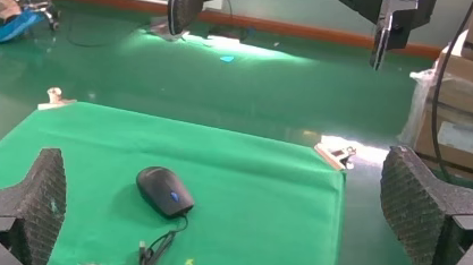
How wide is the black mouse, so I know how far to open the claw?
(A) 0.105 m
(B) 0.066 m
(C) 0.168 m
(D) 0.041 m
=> B
